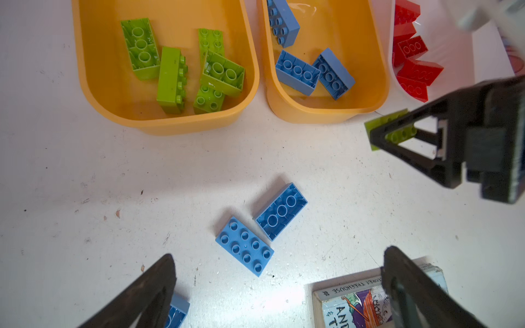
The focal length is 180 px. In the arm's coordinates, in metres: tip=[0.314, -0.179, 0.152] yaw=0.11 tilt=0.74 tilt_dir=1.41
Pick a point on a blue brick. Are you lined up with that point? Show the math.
Blue brick: pixel (250, 251)
Spot straight below the gripper: (237, 235)
Gap right in the picture: about 0.015 m
Gap up in the picture: about -0.017 m
Picture right, in the arm's axes = (cos(yaw), sin(yaw)) = (cos(0.11), sin(0.11)) = (0.994, 0.110)
Picture up, in the arm's axes = (-sin(yaw), cos(yaw)) = (-0.110, 0.994)
Move = gap right * picture right + gap up * picture up = 0.015 * (0.994, 0.110) + (-0.017) * (-0.110, 0.994) = (0.017, -0.015) m
Target = tip + move = (0.314, -0.179) + (0.017, -0.015) = (0.331, -0.194) m
Distance to move = sqrt(0.017^2 + (-0.015)^2) = 0.023 m
Lined up (within 0.02 m)? 0.023 >= 0.02, so no
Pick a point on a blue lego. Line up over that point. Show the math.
Blue lego: pixel (336, 79)
Spot straight below the gripper: (237, 235)
Gap right in the picture: about 0.143 m
Gap up in the picture: about 0.205 m
Picture right, in the arm's axes = (cos(yaw), sin(yaw)) = (cos(0.11), sin(0.11)) = (0.994, 0.110)
Picture up, in the arm's axes = (-sin(yaw), cos(yaw)) = (-0.110, 0.994)
Move = gap right * picture right + gap up * picture up = 0.143 * (0.994, 0.110) + 0.205 * (-0.110, 0.994) = (0.120, 0.219) m
Target = tip + move = (0.314, -0.179) + (0.120, 0.219) = (0.434, 0.040) m
Distance to move = sqrt(0.120^2 + 0.219^2) = 0.250 m
Lined up before the move (within 0.02 m)? 0.250 >= 0.02, so no
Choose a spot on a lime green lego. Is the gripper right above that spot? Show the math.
Lime green lego: pixel (137, 30)
Spot straight below the gripper: (237, 235)
Gap right in the picture: about -0.128 m
Gap up in the picture: about 0.225 m
Picture right, in the arm's axes = (cos(yaw), sin(yaw)) = (cos(0.11), sin(0.11)) = (0.994, 0.110)
Picture up, in the arm's axes = (-sin(yaw), cos(yaw)) = (-0.110, 0.994)
Move = gap right * picture right + gap up * picture up = -0.128 * (0.994, 0.110) + 0.225 * (-0.110, 0.994) = (-0.152, 0.210) m
Target = tip + move = (0.314, -0.179) + (-0.152, 0.210) = (0.162, 0.031) m
Distance to move = sqrt((-0.152)^2 + 0.210^2) = 0.259 m
Lined up (within 0.02 m)? 0.259 >= 0.02, so no
